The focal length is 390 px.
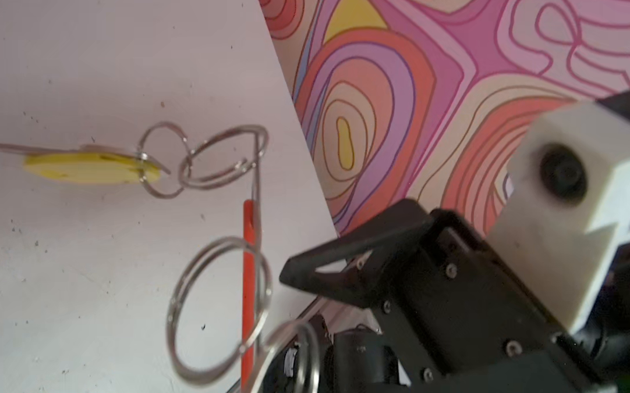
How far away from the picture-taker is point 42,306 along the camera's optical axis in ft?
0.938

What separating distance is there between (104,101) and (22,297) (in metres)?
0.202

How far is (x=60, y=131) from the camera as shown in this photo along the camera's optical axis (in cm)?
33.6

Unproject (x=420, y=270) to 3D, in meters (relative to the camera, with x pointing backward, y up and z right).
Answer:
(-0.215, -0.036, 0.053)

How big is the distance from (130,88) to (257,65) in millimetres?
278

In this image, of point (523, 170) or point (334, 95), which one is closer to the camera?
point (523, 170)

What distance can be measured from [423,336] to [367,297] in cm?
3.3

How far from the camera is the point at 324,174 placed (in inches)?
31.59

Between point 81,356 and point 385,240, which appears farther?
point 81,356

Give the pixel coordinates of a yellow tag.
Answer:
(89, 167)

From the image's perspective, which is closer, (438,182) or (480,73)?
(480,73)

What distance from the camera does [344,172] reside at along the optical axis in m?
0.783

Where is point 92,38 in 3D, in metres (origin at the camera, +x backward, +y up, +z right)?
(-0.392, 0.159, -0.239)

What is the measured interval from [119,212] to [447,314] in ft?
1.024

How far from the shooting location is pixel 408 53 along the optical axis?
690mm

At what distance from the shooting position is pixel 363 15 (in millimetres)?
707

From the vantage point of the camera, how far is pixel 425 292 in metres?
0.211

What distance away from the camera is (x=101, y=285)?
0.334m
